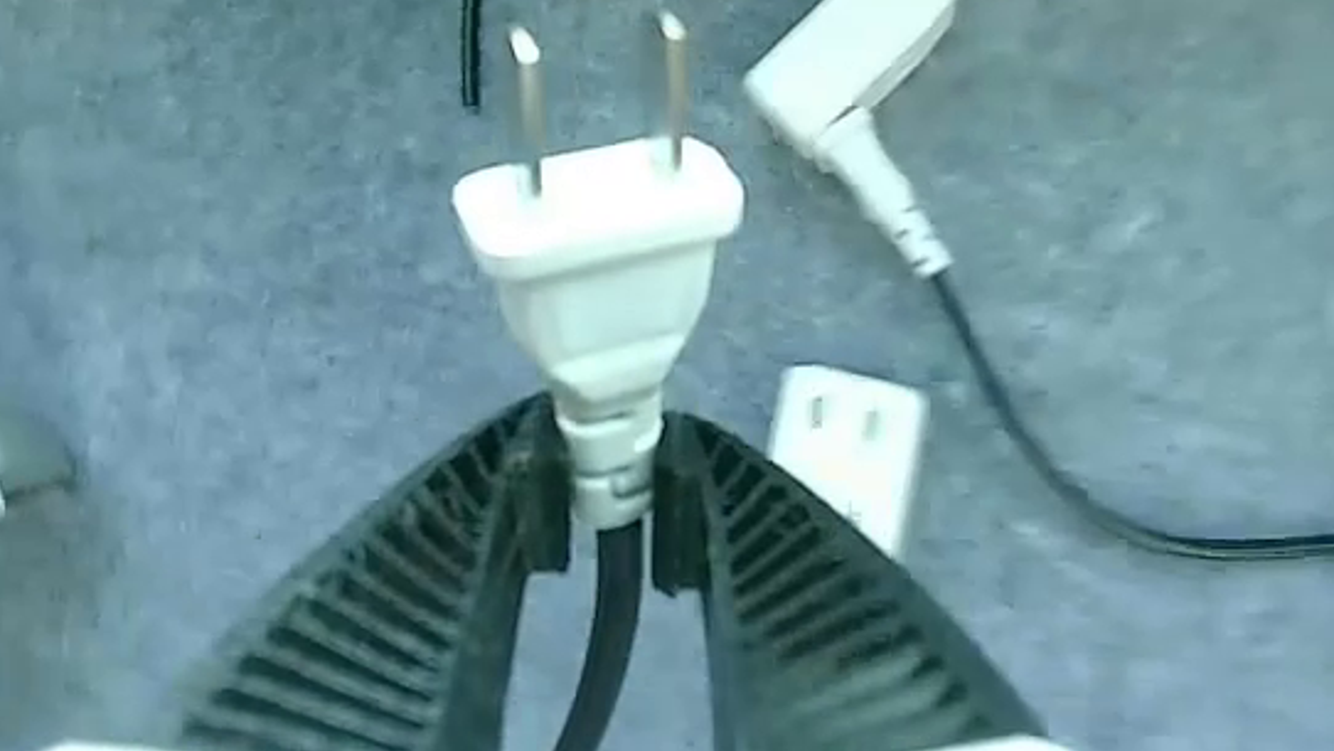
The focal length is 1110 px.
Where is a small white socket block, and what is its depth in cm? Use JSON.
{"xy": [852, 454], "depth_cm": 24.2}
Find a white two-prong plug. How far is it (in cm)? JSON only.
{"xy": [599, 237], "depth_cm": 10.5}
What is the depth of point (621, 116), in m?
0.284
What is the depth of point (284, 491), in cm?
29.5
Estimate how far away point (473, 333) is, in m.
0.287
